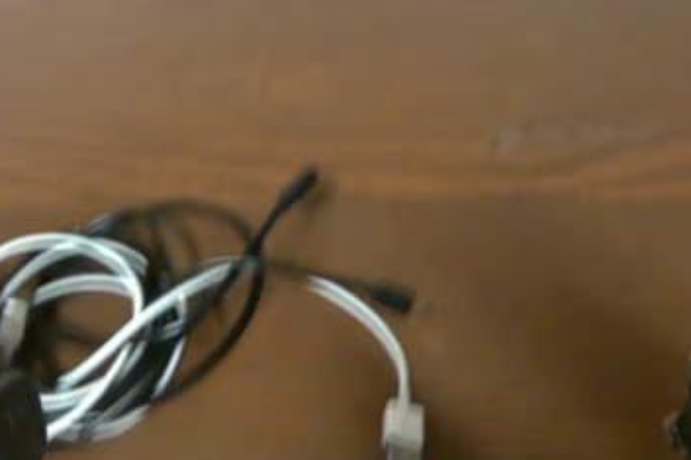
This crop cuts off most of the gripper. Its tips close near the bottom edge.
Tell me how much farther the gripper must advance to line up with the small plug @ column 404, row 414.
10.6 cm

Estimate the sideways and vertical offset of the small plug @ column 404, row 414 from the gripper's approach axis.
Right by 1.9 cm, down by 9.1 cm

